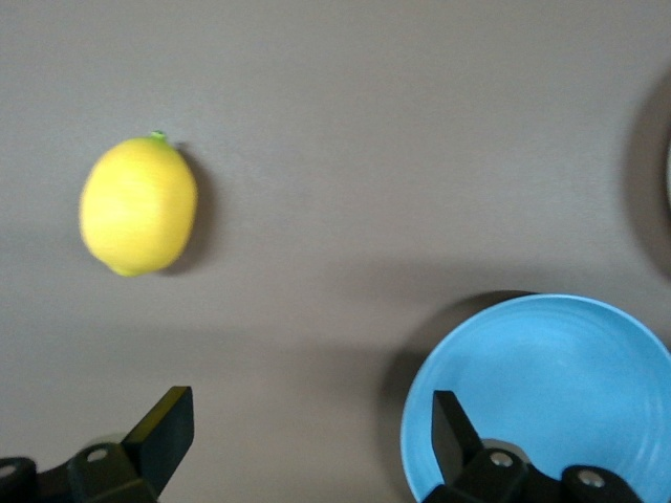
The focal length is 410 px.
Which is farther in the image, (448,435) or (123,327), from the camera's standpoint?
(123,327)

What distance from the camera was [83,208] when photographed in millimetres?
228

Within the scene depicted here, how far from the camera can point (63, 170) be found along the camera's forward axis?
0.939 ft

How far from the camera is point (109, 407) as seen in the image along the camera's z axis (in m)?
0.302

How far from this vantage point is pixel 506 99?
283mm

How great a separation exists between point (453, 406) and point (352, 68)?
0.234 m

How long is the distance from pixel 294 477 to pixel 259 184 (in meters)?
0.221

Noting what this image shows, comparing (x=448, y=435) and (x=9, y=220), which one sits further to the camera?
(x=9, y=220)

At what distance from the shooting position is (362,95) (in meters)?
0.282

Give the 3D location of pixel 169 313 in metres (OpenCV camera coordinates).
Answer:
(-0.124, 0.042, 0.296)

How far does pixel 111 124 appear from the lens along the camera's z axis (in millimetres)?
284

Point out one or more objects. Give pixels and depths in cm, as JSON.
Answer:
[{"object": "blue plate", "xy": [556, 368], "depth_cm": 29.3}, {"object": "lemon", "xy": [138, 205], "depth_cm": 22.4}]

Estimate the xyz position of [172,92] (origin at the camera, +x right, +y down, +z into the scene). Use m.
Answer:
(-0.116, -0.114, 0.282)

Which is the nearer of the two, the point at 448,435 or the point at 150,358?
the point at 448,435

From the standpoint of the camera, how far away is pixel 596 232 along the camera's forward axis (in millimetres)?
291

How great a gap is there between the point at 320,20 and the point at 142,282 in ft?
0.734

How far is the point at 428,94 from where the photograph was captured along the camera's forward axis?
0.282 metres

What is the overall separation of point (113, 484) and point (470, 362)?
24.9cm
